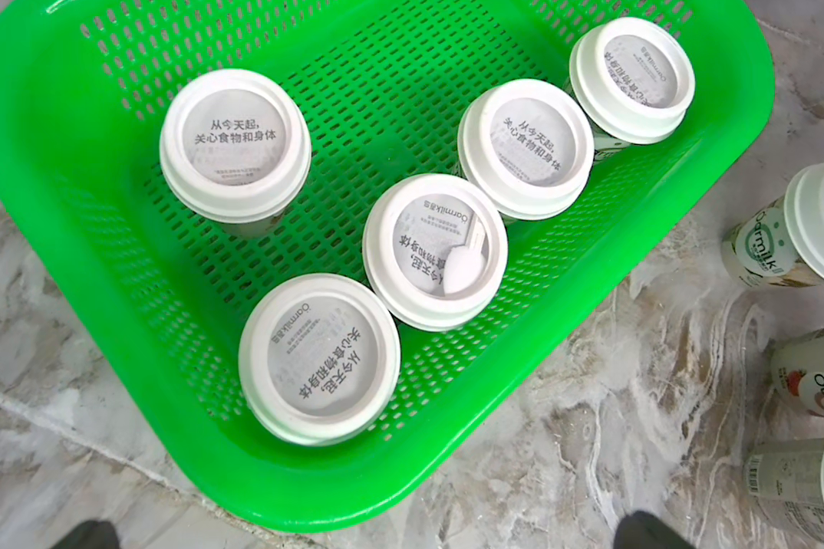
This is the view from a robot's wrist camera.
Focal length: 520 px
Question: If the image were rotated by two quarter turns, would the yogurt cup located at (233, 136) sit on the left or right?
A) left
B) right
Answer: B

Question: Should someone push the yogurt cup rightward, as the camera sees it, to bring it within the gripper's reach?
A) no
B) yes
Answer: B

